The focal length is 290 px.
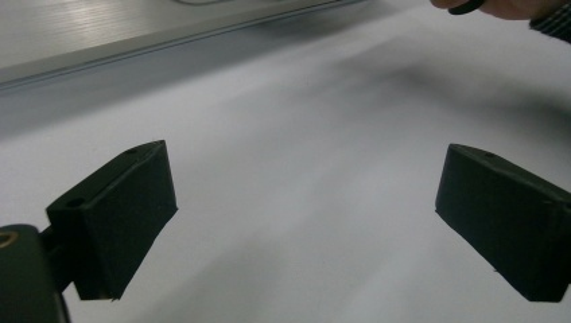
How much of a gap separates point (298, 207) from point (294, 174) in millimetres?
23

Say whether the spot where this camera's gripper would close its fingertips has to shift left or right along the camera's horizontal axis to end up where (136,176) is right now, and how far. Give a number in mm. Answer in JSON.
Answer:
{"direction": "left", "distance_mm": 47}

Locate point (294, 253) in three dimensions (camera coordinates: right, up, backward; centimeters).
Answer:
(0.4, -4.5, -14.4)

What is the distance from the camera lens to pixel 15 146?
0.516 feet

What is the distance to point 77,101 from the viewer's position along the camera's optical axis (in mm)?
184

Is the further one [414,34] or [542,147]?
[414,34]

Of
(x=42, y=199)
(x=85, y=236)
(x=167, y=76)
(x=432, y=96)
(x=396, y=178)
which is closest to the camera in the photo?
(x=85, y=236)

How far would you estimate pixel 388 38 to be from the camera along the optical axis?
302 mm

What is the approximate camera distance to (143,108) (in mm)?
189

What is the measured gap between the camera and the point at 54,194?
144 millimetres

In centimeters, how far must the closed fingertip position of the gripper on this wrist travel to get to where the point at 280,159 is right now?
7.0

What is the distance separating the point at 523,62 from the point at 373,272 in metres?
0.32

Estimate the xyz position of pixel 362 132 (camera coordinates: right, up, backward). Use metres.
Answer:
(0.055, 0.021, -0.207)

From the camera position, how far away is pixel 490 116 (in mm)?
245

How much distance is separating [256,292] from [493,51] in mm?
358

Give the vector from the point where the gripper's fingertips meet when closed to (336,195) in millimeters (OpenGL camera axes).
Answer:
(19, -18, -58)

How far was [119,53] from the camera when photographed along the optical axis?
20.9cm

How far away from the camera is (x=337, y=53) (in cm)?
26.8

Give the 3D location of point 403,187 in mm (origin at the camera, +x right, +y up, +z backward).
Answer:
(73, -16, -181)

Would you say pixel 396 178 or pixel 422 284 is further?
pixel 396 178

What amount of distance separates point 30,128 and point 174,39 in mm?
117

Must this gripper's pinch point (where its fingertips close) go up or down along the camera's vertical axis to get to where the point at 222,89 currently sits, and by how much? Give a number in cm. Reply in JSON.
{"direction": "up", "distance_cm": 5.4}

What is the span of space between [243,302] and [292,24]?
0.26 metres

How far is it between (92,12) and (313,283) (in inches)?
9.75

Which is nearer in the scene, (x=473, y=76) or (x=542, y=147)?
(x=542, y=147)

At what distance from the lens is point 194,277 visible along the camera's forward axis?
5.11 inches

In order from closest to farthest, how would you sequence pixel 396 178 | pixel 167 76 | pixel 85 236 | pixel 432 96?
pixel 85 236
pixel 396 178
pixel 167 76
pixel 432 96
